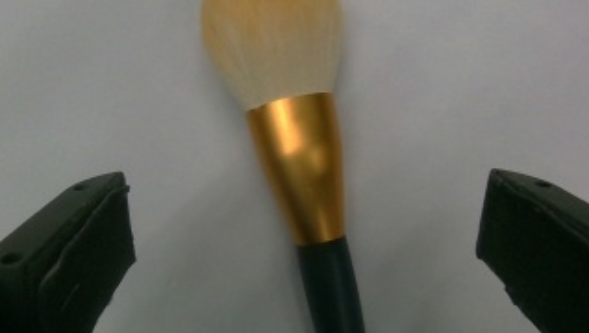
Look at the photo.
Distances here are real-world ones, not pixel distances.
Straight-line distance, pixel (97, 102) to pixel (275, 47): 7.2 cm.
The camera depth at pixel (226, 289) is 14.2 cm.
Of pixel (137, 84) and pixel (15, 237), the shallower in depth is pixel (15, 237).
